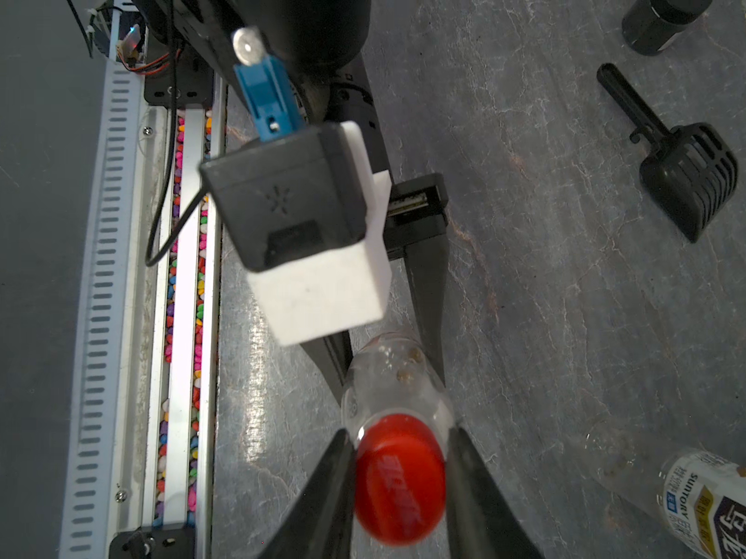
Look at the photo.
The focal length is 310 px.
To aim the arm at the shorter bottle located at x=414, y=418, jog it 0.005 metres right and 0.008 metres up.
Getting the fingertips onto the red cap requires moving 0.000 metres right, 0.004 metres down and 0.011 metres back.
